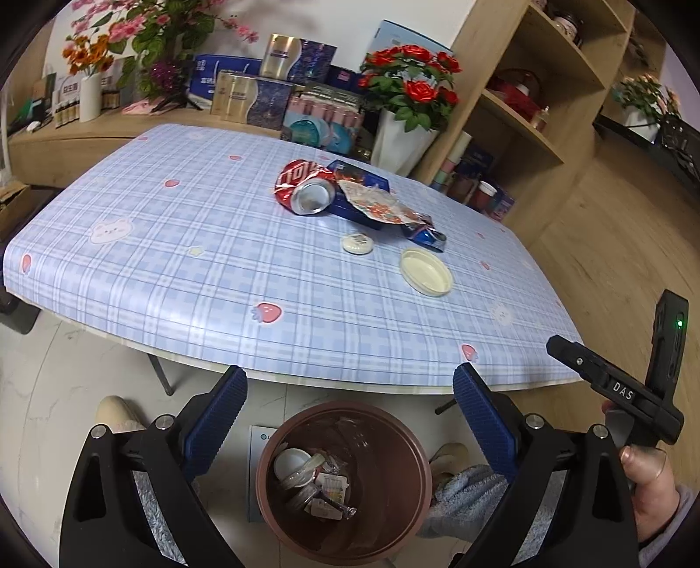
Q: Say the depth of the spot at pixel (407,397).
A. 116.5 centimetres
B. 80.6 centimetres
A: B.
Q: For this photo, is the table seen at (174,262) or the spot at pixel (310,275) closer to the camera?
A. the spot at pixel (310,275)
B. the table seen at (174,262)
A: B.
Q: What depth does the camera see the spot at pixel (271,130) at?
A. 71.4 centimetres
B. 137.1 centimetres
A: A.
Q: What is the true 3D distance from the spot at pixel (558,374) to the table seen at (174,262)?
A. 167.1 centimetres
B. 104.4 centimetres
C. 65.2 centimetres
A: C.
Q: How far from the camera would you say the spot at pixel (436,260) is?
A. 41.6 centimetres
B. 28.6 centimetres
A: A.
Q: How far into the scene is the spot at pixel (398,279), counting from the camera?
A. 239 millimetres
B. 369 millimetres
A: B.
